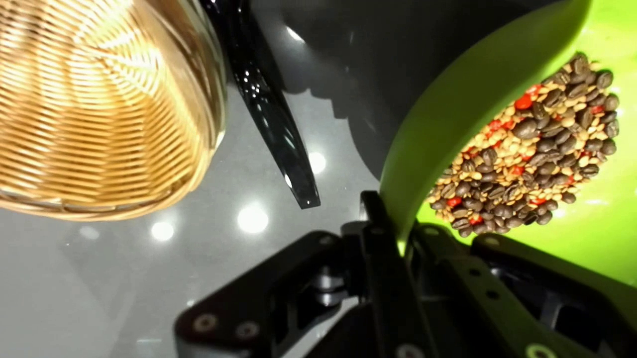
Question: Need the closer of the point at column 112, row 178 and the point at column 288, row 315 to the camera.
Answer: That's the point at column 288, row 315.

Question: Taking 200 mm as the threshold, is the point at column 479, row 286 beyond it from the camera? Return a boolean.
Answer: false

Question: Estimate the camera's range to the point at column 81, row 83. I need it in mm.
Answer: Roughly 209 mm.

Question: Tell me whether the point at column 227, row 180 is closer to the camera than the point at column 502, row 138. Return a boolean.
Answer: false

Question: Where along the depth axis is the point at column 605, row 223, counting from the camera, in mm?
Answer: Somewhere near 221 mm.

